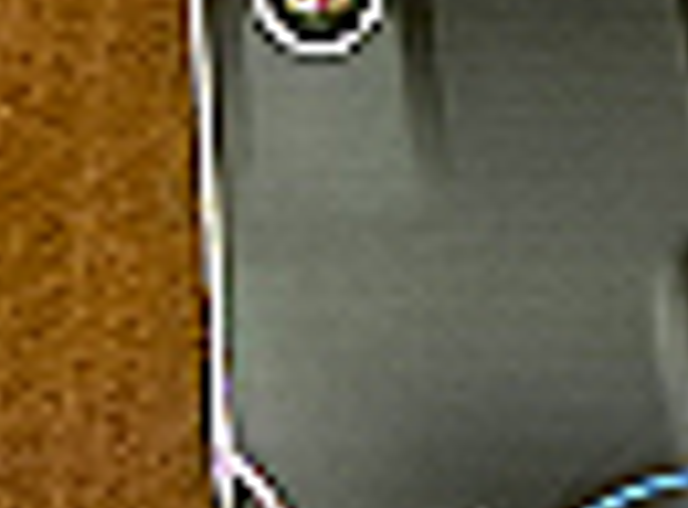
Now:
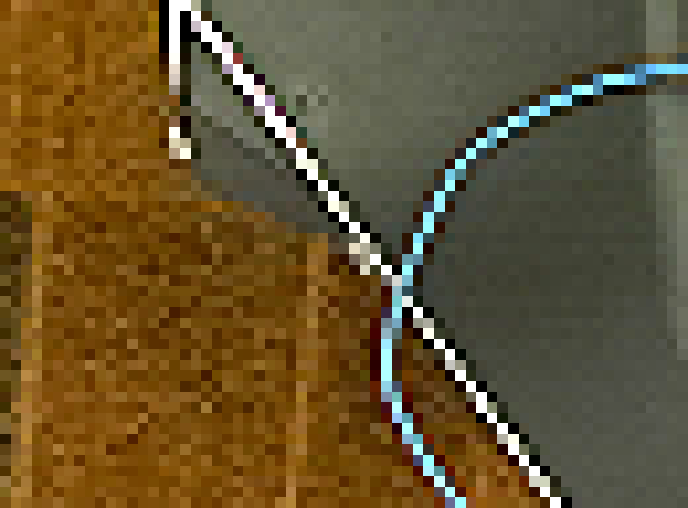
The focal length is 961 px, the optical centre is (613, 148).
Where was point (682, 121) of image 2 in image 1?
out of view
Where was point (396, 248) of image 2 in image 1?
out of view
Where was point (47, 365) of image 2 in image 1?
out of view
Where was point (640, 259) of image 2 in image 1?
out of view
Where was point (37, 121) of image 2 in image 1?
out of view
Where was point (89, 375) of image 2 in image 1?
out of view
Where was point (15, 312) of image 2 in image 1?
out of view
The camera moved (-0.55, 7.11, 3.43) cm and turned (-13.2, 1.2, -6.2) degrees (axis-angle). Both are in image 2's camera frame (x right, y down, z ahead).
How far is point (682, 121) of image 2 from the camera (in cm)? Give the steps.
In image 1: out of view, so can't triangulate
Depth ≈ 39.2 cm
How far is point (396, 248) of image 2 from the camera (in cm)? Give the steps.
In image 1: out of view, so can't triangulate
Depth ≈ 38.1 cm
